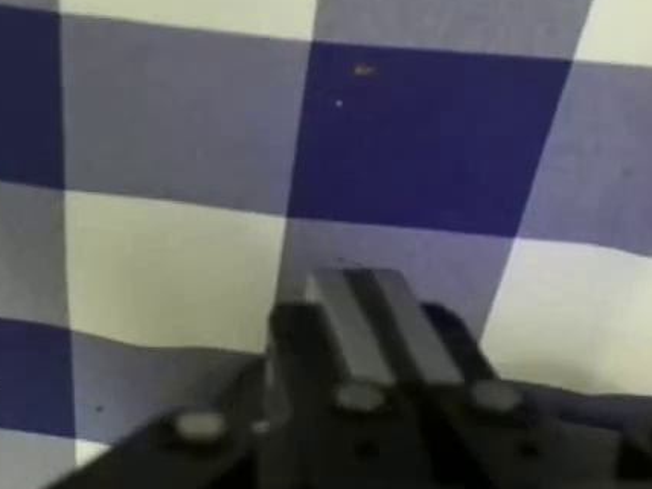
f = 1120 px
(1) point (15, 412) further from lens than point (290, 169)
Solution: yes
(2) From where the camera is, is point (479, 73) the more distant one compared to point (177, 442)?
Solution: yes
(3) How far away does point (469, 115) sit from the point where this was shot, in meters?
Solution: about 0.208 meters
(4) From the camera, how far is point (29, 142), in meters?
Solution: about 0.213 meters
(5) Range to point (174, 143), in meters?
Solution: about 0.213 meters
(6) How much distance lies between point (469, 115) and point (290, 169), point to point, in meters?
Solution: about 0.035 meters
